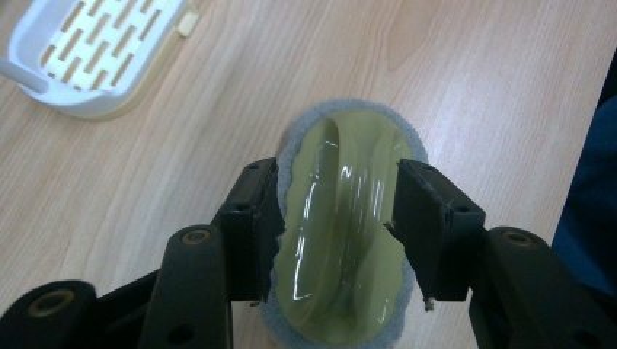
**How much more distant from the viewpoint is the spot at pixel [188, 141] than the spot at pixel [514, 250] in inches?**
The camera's distance to the spot at pixel [188, 141] is greater than its distance to the spot at pixel [514, 250] by 5.0 in.

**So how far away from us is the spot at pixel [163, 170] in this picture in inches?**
From the viewpoint of this photo, the spot at pixel [163, 170] is 7.4 in away.

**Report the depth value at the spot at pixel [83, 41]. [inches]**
Seen from the camera, the spot at pixel [83, 41] lies at a depth of 7.4 in.

